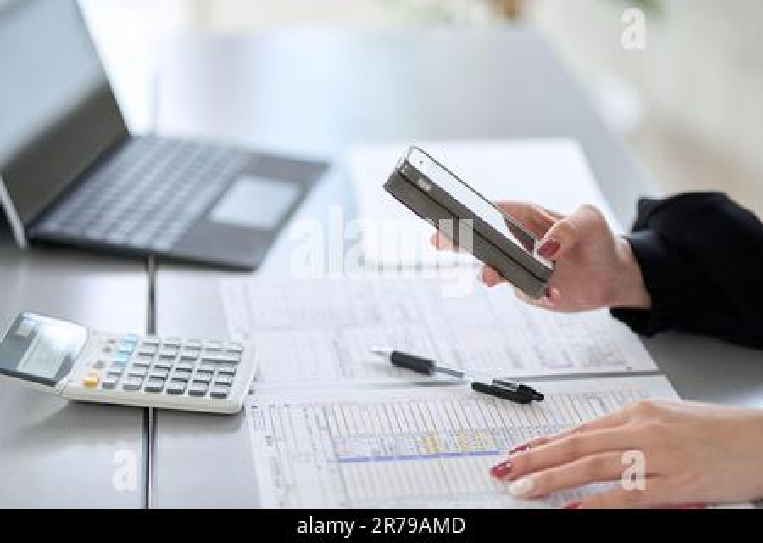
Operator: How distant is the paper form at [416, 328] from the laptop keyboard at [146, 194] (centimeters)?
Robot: Roughly 27.9 centimeters in a straight line.
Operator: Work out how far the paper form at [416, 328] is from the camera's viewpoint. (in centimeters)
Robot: Roughly 145.0 centimeters.
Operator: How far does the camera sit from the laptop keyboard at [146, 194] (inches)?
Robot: I'd say 62.9 inches.
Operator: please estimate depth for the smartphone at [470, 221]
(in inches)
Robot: I'd say 53.2 inches.
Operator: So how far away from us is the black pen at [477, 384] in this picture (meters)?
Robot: 1.370 meters or so.
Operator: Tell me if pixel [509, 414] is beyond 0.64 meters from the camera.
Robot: Yes.
